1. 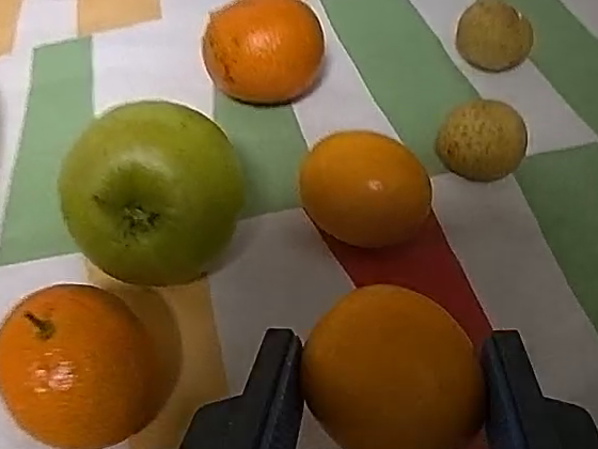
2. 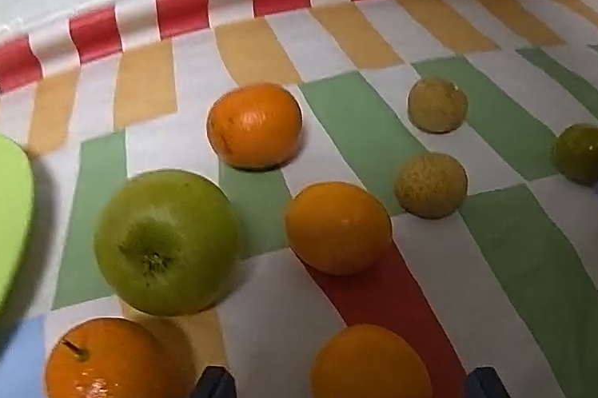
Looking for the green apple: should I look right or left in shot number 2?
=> left
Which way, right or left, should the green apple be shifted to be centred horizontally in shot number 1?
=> right
